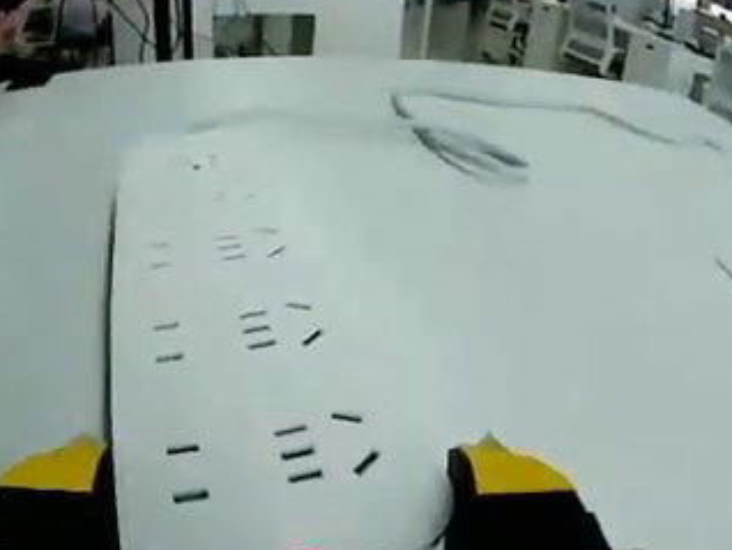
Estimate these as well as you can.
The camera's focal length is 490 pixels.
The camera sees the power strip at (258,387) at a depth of 0.115 m.
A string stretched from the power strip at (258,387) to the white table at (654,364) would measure 0.175 m.
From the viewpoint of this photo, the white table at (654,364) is 0.189 m away.
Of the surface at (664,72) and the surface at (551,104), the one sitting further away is the surface at (664,72).
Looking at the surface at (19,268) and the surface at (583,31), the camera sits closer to the surface at (19,268).
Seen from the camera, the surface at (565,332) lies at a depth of 0.201 m.
